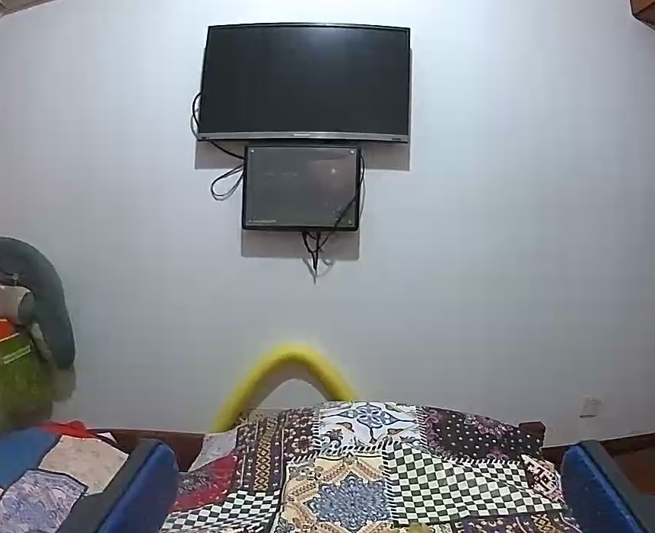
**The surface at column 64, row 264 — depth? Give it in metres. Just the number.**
1.61

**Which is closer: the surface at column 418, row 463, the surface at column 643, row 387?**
surface at column 418, row 463

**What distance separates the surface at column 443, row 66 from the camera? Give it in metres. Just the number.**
1.59

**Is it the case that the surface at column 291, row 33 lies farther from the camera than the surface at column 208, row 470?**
yep

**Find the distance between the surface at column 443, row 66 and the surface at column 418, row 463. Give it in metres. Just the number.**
1.41

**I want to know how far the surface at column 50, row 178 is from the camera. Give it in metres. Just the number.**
1.59

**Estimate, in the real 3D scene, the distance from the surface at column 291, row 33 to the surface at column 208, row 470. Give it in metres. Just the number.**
1.39

